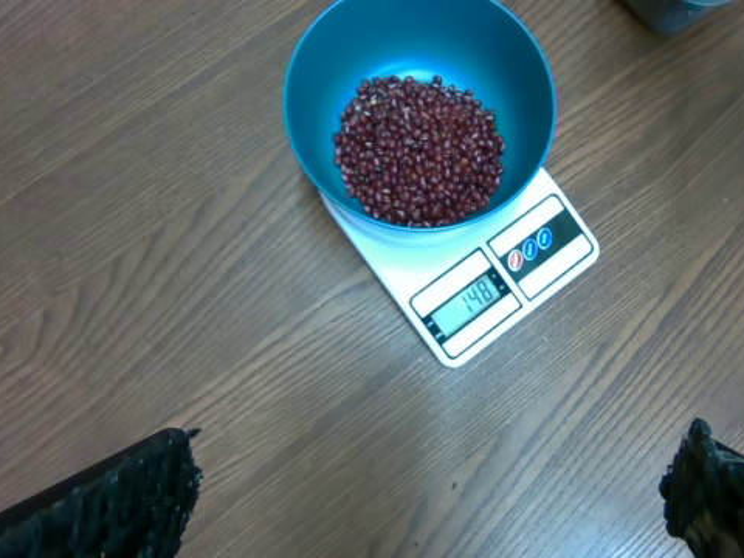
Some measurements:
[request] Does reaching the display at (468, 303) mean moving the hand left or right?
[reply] right
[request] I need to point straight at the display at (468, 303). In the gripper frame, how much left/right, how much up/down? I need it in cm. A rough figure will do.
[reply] right by 2, then down by 11
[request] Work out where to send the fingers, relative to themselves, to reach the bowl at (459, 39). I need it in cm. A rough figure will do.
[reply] right by 1, then up by 7, then forward by 32
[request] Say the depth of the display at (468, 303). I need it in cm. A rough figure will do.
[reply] 37
